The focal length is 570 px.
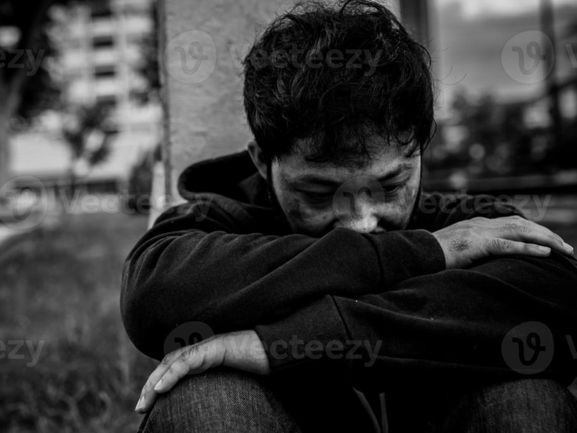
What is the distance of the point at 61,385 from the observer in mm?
3080

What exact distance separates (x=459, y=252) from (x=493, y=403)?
37cm

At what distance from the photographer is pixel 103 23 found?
223 feet

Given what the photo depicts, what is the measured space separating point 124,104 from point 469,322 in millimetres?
64483

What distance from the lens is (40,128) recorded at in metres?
17.9

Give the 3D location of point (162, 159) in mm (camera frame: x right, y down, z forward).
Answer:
(-547, -246, 2446)

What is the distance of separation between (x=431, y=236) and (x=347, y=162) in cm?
28

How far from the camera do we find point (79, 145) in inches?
645

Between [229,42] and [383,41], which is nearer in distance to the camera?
[383,41]

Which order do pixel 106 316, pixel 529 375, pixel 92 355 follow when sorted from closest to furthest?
1. pixel 529 375
2. pixel 92 355
3. pixel 106 316

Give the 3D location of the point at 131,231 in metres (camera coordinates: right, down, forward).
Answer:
(-2.51, 0.23, 8.94)

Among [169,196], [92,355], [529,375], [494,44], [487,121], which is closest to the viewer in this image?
[529,375]

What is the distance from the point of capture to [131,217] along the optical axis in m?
11.4

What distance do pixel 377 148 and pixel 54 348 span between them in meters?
2.78

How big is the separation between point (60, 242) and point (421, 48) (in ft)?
23.8

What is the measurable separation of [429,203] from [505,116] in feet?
83.0

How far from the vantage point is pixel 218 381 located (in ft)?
4.21

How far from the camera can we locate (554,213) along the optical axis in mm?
9901

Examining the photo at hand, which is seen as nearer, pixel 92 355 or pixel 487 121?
pixel 92 355

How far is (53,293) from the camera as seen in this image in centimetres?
497

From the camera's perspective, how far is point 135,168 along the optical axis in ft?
36.2

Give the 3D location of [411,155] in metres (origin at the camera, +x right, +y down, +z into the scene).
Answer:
(0.33, -0.17, 1.59)
